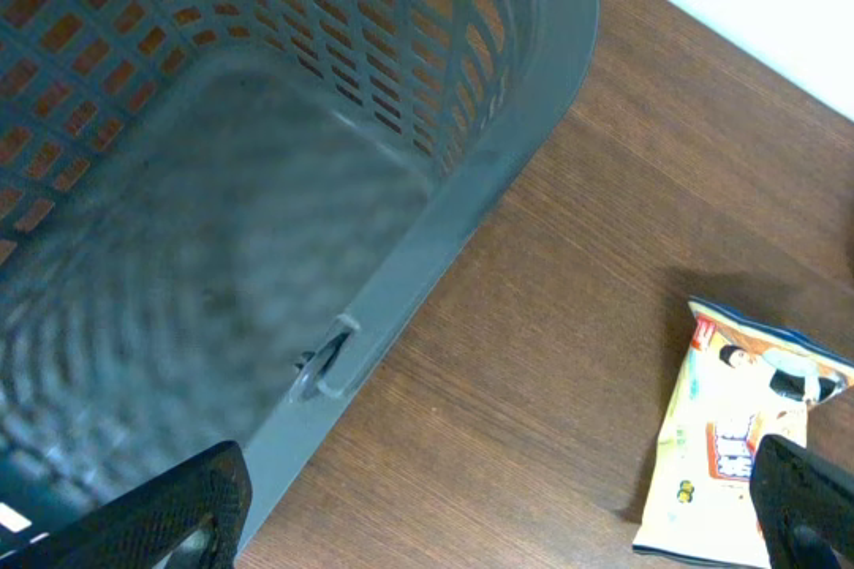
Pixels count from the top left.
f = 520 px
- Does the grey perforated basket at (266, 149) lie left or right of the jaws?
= left
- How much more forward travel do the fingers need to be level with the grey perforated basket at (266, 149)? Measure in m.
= 0.327
